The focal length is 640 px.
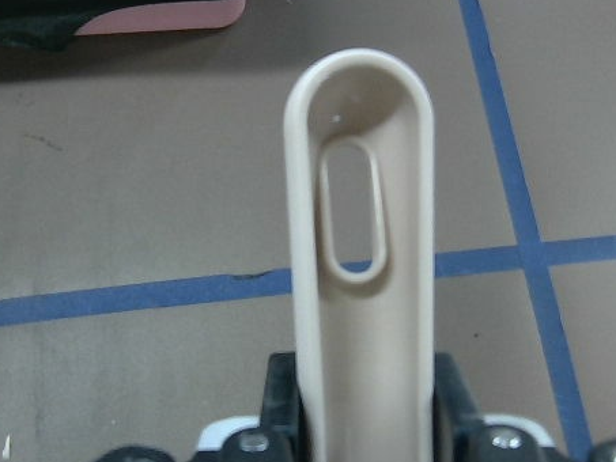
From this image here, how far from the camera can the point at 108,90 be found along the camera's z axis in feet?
0.877

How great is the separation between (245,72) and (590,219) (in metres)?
0.155

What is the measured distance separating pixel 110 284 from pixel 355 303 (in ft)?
0.400

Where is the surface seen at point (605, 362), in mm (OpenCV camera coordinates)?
(111, 49, 236)

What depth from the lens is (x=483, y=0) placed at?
0.949ft

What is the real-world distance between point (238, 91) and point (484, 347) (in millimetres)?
144

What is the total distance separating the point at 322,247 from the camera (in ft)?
0.484

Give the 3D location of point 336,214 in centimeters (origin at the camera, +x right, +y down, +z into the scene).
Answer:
(1.1, -0.7, 25.2)

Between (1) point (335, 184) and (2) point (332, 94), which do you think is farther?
(1) point (335, 184)

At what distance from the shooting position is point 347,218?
0.824 ft

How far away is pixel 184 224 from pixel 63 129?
66mm

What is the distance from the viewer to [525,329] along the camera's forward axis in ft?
0.784

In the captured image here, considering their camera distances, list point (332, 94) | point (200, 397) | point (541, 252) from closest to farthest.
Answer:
point (332, 94) → point (200, 397) → point (541, 252)

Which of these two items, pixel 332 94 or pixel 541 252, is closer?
pixel 332 94

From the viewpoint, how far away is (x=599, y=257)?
9.82 inches

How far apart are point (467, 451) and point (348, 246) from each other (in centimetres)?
13.8

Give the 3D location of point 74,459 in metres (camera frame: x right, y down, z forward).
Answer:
(-0.080, 0.079, 0.220)

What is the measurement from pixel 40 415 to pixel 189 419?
5.2 centimetres

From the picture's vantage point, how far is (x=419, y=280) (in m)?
0.140

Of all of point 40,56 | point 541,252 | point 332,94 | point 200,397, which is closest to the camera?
point 332,94

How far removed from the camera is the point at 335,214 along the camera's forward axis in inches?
9.91

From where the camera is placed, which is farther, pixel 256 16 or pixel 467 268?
pixel 256 16

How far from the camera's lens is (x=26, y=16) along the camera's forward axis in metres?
0.250
